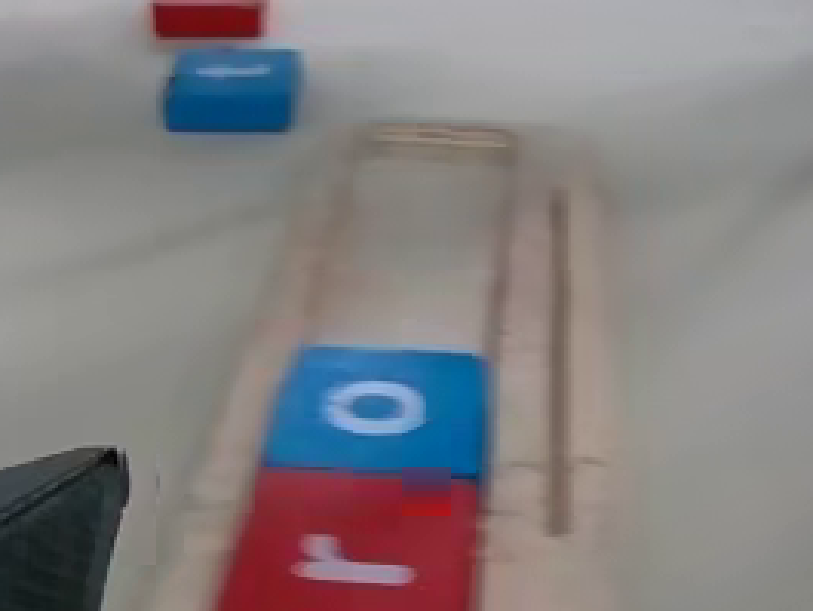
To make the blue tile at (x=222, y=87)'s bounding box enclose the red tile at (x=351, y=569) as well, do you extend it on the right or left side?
Right.
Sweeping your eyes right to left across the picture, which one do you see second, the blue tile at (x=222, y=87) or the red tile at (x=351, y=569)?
The blue tile.
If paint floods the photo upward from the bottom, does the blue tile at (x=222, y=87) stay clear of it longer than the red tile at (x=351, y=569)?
Yes.
